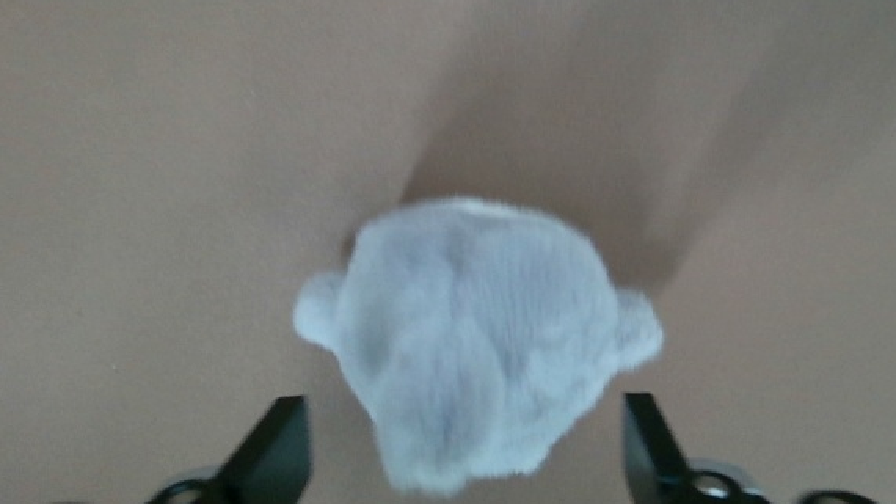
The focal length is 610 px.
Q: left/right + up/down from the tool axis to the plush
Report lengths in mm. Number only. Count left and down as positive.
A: (-3, -25)
